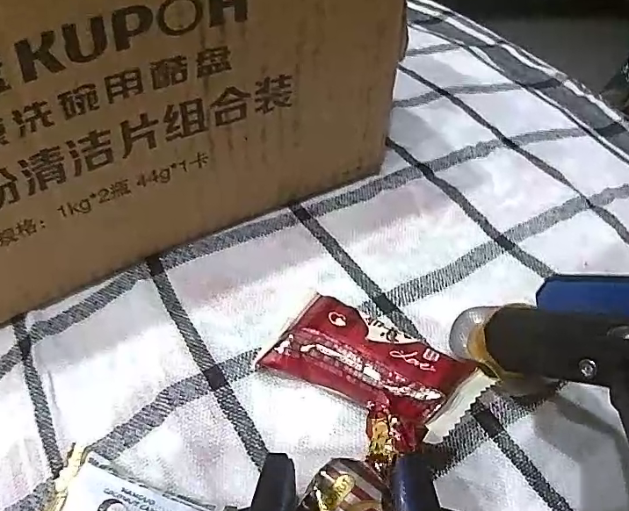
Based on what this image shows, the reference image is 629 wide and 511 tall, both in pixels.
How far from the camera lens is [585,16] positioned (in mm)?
2659

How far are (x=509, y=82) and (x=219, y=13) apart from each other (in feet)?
0.725

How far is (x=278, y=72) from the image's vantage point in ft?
0.535

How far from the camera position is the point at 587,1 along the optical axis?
270.6cm

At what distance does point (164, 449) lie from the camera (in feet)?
0.455

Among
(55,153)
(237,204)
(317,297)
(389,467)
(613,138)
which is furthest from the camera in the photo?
(613,138)

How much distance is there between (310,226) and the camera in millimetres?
203

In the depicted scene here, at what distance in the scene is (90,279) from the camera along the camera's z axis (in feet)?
0.582

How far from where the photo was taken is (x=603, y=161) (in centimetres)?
24.8

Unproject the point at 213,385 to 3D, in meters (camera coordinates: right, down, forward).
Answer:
(-0.030, 0.038, 0.154)

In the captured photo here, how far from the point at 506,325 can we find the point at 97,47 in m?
0.132

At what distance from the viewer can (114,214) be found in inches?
6.52

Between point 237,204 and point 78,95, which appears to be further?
point 237,204

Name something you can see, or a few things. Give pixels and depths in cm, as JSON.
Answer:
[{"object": "red snack packet", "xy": [364, 364], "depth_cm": 14.2}, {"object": "cardboard box", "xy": [42, 86], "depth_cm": 12.4}]

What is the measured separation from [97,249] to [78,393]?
0.048 metres

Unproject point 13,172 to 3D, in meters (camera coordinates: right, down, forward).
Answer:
(-0.084, -0.026, 0.134)

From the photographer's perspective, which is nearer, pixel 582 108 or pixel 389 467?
pixel 389 467

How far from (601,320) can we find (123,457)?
0.131 meters
